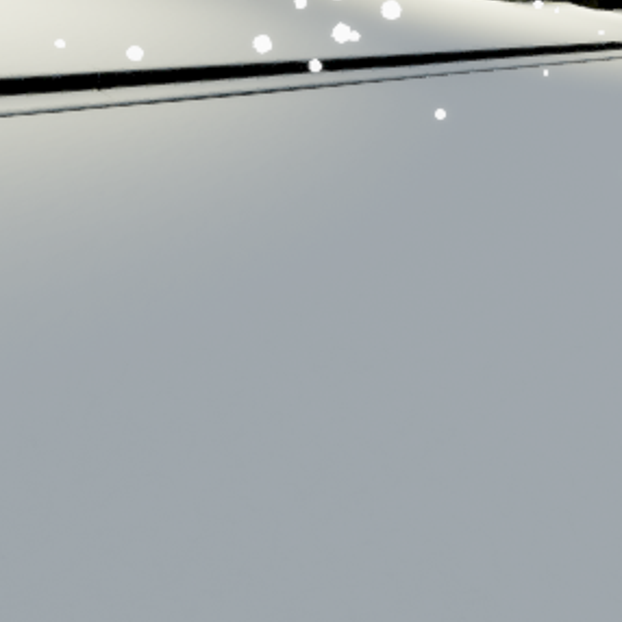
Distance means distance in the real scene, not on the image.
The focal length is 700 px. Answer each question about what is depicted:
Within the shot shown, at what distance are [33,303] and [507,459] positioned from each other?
9.09 feet

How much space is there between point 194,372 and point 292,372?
1.67ft

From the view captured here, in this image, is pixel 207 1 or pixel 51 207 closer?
pixel 51 207

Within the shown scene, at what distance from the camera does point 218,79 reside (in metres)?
8.39

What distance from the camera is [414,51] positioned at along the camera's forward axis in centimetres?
1036

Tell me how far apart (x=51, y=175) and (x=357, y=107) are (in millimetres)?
3951

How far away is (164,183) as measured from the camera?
583 centimetres

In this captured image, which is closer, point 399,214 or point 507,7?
point 399,214

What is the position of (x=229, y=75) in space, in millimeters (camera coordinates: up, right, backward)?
(2932, -985, -8456)

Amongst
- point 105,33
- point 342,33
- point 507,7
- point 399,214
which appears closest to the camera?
point 342,33

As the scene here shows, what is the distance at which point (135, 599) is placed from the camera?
110 inches

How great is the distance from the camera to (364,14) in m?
12.9

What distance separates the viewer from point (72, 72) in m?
7.31

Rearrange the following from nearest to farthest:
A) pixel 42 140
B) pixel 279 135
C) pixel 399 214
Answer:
pixel 399 214, pixel 42 140, pixel 279 135

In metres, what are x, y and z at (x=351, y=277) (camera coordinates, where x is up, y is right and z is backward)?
(0.25, 0.30, -4.84)

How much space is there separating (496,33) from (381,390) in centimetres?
1145

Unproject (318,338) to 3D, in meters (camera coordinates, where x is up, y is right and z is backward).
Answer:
(-0.14, 0.07, -4.21)

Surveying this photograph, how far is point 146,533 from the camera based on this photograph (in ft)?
9.92

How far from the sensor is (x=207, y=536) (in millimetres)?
3029

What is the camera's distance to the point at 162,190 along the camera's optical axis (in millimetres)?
5720

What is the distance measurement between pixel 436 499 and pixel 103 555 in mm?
1374

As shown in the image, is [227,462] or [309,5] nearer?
[227,462]

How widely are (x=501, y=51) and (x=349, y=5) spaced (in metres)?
3.65
